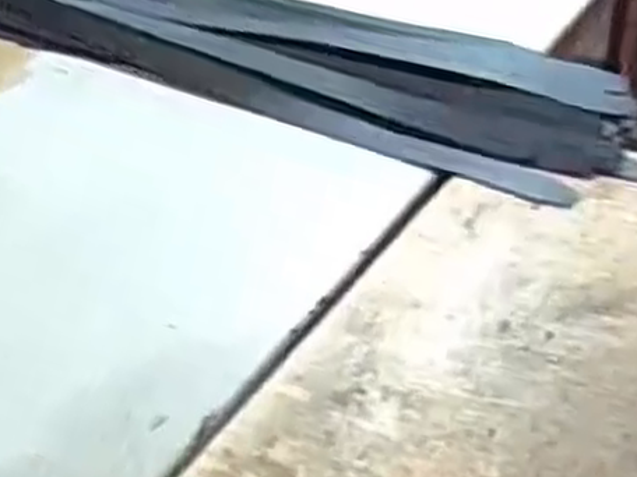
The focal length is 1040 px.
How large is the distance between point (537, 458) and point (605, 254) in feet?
0.782

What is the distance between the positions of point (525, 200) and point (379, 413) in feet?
0.950

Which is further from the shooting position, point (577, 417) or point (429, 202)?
point (429, 202)

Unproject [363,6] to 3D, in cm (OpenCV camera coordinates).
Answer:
(5.9, -30.3, 135.9)

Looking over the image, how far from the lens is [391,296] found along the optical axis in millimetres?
896

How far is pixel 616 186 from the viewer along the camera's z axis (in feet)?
3.226

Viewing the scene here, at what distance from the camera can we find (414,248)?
94.0 centimetres

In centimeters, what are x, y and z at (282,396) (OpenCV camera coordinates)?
(-2.8, 12.6, 82.2)

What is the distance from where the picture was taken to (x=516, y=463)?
74.3 cm

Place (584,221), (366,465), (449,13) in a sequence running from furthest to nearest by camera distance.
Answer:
(449,13) > (584,221) > (366,465)

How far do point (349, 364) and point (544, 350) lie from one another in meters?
0.157

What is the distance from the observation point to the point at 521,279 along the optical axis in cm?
89.0

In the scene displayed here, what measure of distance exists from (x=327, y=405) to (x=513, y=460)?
152 millimetres

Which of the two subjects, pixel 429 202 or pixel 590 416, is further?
pixel 429 202

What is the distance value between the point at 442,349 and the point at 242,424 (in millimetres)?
173

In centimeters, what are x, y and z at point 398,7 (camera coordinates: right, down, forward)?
(10.4, -29.8, 134.6)

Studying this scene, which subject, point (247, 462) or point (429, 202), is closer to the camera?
point (247, 462)

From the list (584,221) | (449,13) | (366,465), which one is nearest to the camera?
(366,465)

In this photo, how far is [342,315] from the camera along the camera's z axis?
892mm

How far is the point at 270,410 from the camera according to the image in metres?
0.810

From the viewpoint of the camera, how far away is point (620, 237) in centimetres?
92.6

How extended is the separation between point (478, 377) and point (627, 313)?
0.486ft

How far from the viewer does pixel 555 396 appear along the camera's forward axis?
2.591 ft
